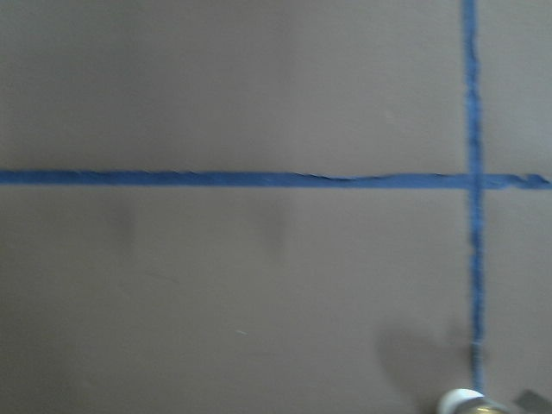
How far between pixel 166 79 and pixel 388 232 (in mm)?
177

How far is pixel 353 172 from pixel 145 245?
0.478 ft

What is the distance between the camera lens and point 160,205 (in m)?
0.266

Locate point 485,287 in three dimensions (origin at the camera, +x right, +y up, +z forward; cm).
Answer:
(13.7, -5.1, 26.3)

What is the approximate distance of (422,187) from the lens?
0.263 meters

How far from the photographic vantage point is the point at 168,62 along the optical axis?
0.264m

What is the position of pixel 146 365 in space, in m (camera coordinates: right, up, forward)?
(-0.087, -0.104, 0.268)

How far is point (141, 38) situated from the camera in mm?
264

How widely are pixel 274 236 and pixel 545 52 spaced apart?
0.702ft

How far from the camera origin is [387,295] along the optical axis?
26.4cm

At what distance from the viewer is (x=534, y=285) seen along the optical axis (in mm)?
263

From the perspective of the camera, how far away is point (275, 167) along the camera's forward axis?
26.4 centimetres

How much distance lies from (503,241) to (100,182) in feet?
0.879

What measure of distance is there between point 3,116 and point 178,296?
167 mm

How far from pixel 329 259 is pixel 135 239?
12.9 cm

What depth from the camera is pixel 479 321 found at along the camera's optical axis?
0.264 meters

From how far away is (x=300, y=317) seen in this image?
0.872 feet

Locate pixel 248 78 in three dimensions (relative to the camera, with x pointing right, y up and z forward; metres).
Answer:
(-0.018, 0.086, 0.263)
